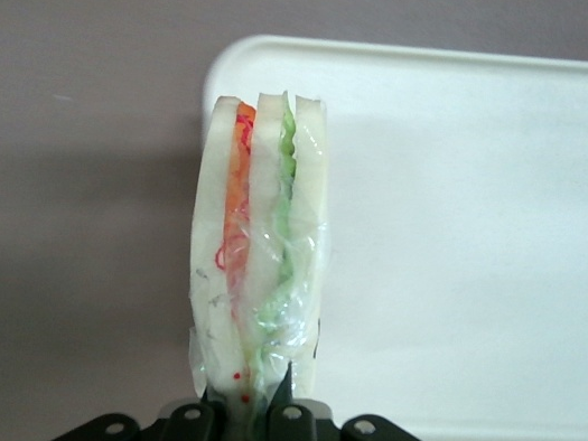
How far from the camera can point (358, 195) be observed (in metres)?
0.28

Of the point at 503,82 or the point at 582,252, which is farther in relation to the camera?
the point at 582,252

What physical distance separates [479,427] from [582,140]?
0.708 feet

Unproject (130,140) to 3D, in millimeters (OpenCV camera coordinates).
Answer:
(-99, -48, 263)

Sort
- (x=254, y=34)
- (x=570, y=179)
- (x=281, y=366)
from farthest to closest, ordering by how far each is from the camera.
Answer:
(x=570, y=179)
(x=254, y=34)
(x=281, y=366)

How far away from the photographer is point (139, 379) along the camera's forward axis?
305 mm

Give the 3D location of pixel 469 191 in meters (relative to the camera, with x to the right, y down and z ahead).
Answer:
(0.112, -0.018, 0.279)

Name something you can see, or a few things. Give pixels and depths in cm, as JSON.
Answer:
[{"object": "sandwich", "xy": [257, 260], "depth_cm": 12.5}, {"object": "cream tray", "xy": [487, 235], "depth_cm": 28.6}]

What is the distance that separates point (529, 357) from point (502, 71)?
0.653 ft

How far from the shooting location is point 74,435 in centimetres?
10.3

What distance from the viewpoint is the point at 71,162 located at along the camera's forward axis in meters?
0.27

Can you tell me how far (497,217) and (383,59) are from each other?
0.12 metres

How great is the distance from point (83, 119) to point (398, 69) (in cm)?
18.9

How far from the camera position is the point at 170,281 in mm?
287

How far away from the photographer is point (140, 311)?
0.957 feet

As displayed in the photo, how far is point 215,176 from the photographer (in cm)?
13.4

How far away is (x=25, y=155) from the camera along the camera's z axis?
263 millimetres
